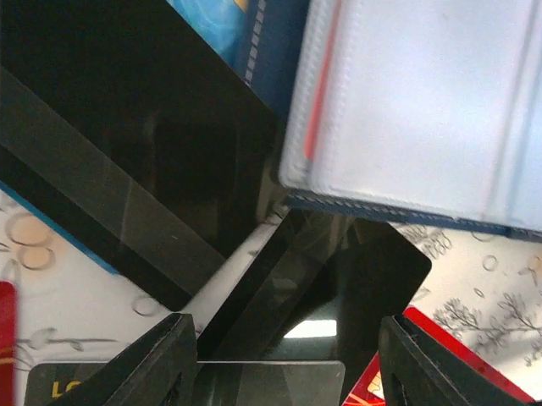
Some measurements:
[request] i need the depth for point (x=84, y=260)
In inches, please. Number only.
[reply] 3.5
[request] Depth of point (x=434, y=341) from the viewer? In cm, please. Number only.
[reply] 7.2
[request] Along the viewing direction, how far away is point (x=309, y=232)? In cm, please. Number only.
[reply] 10.4
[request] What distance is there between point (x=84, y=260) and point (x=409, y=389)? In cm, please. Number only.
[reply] 7.9
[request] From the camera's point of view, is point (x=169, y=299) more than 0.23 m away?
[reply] No
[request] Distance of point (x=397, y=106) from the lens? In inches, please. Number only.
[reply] 3.5
